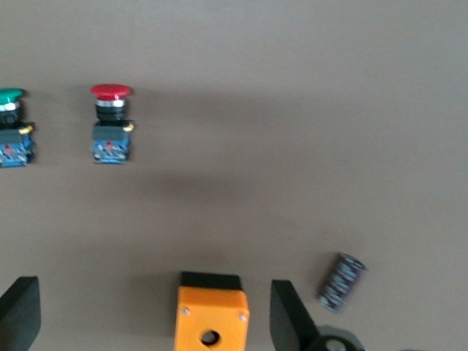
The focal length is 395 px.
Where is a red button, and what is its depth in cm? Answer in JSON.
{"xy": [112, 119], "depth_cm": 39.2}
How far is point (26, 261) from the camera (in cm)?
46.4
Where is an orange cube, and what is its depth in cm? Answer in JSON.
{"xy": [211, 319], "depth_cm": 40.8}
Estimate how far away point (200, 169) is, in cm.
43.2
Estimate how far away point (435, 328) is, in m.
0.481
